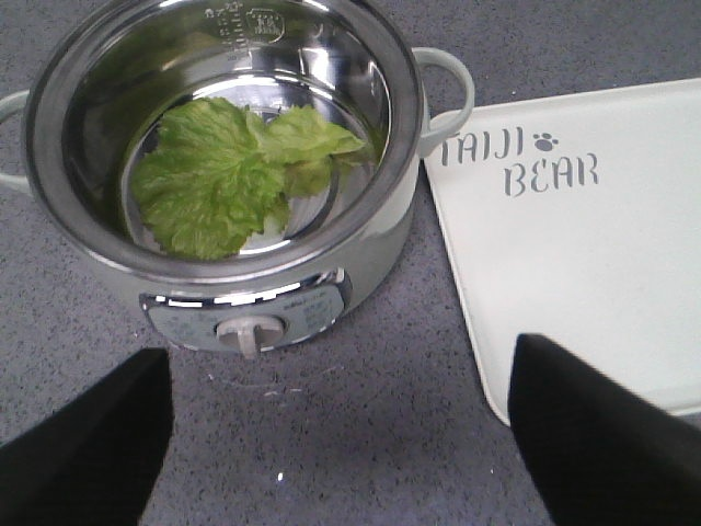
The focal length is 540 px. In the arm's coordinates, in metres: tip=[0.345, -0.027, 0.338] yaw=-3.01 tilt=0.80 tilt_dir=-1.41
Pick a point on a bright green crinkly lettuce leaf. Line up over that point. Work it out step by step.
Bright green crinkly lettuce leaf: at (222, 172)
Going straight down, the gripper lands at: (342, 448)
Gap right in the image ~ -0.082 m
Gap up in the image ~ 0.177 m
Image right, in the arm's axes = (cos(yaw), sin(yaw)) = (cos(-3.01), sin(-3.01)) = (-0.991, -0.131)
Image up, in the arm's axes = (-sin(yaw), cos(yaw)) = (0.131, -0.991)
Move = gap right * image right + gap up * image up = -0.082 * (-0.991, -0.131) + 0.177 * (0.131, -0.991) = (0.104, -0.165) m
Goal = tip + move = (0.345, -0.027) + (0.104, -0.165) = (0.449, -0.192) m
Length of the move = sqrt(0.104**2 + (-0.165)**2) = 0.195 m
Lined up before the move (within 0.02 m)? 0.195 >= 0.02, so no
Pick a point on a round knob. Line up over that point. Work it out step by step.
Round knob: at (246, 333)
Going straight down, the gripper lands at: (342, 448)
Gap right in the image ~ -0.052 m
Gap up in the image ~ 0.054 m
Image right, in the arm's axes = (cos(yaw), sin(yaw)) = (cos(-3.01), sin(-3.01)) = (-0.991, -0.131)
Image up, in the arm's axes = (-sin(yaw), cos(yaw)) = (0.131, -0.991)
Move = gap right * image right + gap up * image up = -0.052 * (-0.991, -0.131) + 0.054 * (0.131, -0.991) = (0.059, -0.047) m
Goal = tip + move = (0.345, -0.027) + (0.059, -0.047) = (0.404, -0.074) m
Length of the move = sqrt(0.059**2 + (-0.047)**2) = 0.075 m
Lined up before the move (within 0.02 m)? 0.075 >= 0.02, so no
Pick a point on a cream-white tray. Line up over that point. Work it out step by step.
Cream-white tray: at (567, 196)
Going straight down, the gripper lands at: (342, 448)
Gap right in the image ~ 0.184 m
Gap up in the image ~ 0.191 m
Image right, in the arm's axes = (cos(yaw), sin(yaw)) = (cos(-3.01), sin(-3.01)) = (-0.991, -0.131)
Image up, in the arm's axes = (-sin(yaw), cos(yaw)) = (0.131, -0.991)
Move = gap right * image right + gap up * image up = 0.184 * (-0.991, -0.131) + 0.191 * (0.131, -0.991) = (-0.157, -0.213) m
Goal = tip + move = (0.345, -0.027) + (-0.157, -0.213) = (0.188, -0.240) m
Length of the move = sqrt((-0.157)**2 + (-0.213)**2) = 0.265 m
Lined up before the move (within 0.02 m)? 0.265 >= 0.02, so no
